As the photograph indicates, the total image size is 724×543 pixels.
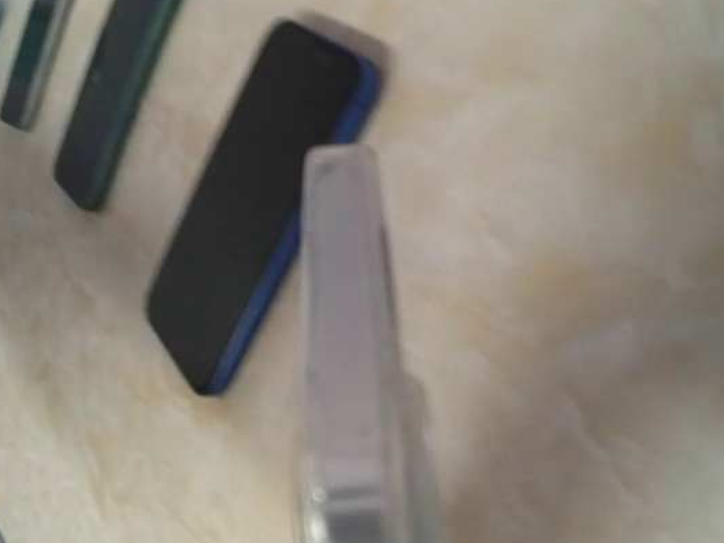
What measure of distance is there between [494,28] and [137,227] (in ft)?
0.683

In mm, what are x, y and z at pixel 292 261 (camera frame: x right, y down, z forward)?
(-25, -3, 254)

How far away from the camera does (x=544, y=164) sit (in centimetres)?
19.4

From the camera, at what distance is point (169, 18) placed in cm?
34.8

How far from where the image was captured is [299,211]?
0.809ft

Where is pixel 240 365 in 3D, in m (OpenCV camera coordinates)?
(-0.047, 0.037, 0.268)

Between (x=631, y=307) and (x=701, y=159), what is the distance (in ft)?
0.136

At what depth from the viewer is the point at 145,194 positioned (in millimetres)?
340

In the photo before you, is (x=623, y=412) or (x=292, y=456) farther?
(x=292, y=456)

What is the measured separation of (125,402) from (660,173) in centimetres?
26.2

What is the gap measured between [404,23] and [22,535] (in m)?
0.369

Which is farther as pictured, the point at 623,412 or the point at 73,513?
the point at 73,513

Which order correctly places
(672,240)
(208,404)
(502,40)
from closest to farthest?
(672,240) < (502,40) < (208,404)

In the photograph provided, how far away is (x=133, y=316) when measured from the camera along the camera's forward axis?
331 millimetres

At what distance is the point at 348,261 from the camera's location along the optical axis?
0.083m

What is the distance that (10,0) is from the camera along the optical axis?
574mm

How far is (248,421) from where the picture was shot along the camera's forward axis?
0.263 meters

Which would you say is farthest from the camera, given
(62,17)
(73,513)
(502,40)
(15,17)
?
(15,17)

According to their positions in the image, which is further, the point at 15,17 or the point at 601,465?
the point at 15,17

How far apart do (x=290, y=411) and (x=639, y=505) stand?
12.8 cm

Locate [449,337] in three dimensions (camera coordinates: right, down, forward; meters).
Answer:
(0.026, 0.020, 0.207)

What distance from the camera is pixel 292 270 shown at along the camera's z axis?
10.11 inches

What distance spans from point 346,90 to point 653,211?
114 mm
